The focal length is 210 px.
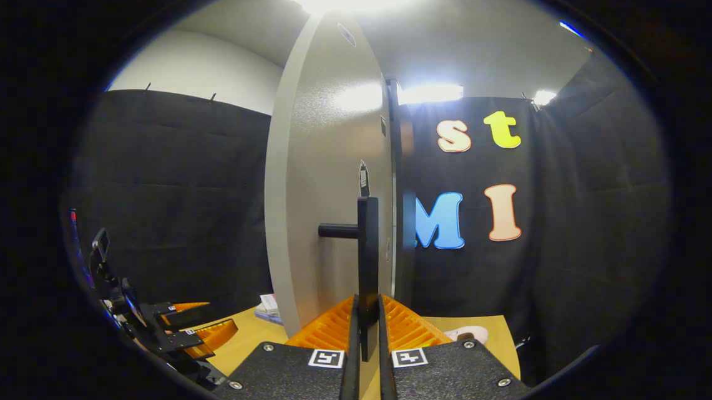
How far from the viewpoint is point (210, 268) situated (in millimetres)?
534

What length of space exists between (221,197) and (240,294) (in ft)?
1.380

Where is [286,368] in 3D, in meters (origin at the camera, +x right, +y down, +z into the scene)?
(-0.027, 0.070, 0.048)

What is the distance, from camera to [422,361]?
0.052 m

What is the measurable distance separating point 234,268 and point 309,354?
2.421 feet

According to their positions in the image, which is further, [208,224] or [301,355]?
[208,224]

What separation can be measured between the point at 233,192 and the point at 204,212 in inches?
5.69

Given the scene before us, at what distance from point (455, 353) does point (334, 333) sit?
65mm

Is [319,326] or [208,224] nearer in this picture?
[319,326]

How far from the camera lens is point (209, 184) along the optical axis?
0.577 meters

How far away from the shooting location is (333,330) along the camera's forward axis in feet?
0.296

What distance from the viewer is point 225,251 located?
60.6 cm

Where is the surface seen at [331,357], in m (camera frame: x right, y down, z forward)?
(-0.011, 0.073, 0.060)

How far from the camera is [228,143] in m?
0.641

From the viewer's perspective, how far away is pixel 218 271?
0.560m

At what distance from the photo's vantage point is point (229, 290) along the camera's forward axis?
0.577 metres

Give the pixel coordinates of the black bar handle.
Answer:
[366, 258]
